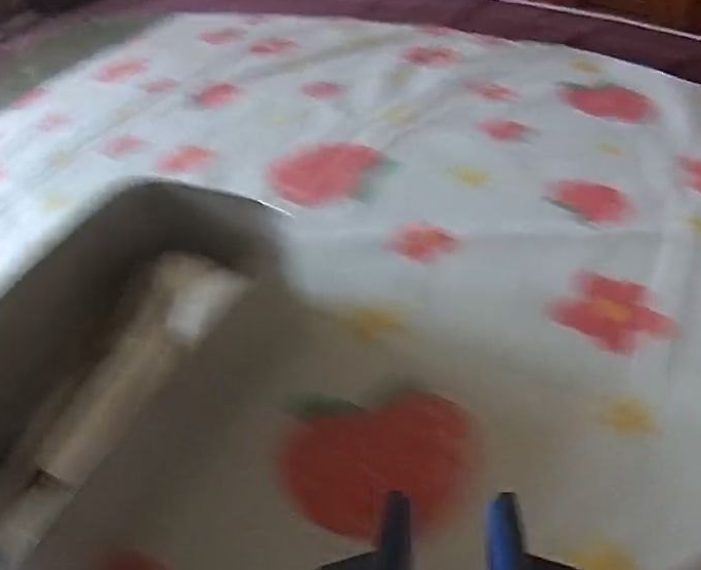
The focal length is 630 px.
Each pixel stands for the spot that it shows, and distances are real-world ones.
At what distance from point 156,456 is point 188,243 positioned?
14.1 cm

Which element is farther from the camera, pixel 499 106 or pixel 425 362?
pixel 499 106

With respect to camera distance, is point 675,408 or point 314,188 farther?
point 314,188

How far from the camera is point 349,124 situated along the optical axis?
0.466 meters

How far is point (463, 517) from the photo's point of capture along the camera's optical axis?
0.710 feet

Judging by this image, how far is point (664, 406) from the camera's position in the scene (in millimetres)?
242

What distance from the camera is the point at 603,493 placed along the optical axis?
0.707 ft

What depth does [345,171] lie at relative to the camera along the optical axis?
411 millimetres

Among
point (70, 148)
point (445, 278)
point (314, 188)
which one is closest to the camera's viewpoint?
point (445, 278)

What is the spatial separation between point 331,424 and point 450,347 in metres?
0.066

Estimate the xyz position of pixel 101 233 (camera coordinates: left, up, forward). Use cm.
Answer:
(13.4, 3.0, 32.0)

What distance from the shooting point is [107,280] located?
0.330 m

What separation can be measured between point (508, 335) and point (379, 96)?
0.282 metres

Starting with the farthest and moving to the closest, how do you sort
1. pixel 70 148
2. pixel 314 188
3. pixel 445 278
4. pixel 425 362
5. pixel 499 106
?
pixel 70 148 > pixel 499 106 > pixel 314 188 > pixel 445 278 > pixel 425 362

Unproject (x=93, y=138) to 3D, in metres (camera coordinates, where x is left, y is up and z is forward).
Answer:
(0.226, 0.130, 0.511)

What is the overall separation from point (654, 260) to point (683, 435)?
118mm

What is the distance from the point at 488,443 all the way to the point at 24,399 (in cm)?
22.6

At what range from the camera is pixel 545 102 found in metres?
0.475

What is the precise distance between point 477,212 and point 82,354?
0.761 feet

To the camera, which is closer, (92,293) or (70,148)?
(92,293)

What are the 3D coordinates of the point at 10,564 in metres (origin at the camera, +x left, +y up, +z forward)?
(0.112, -0.083, 0.165)

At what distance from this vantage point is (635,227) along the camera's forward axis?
1.116 ft

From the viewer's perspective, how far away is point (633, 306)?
11.45 inches
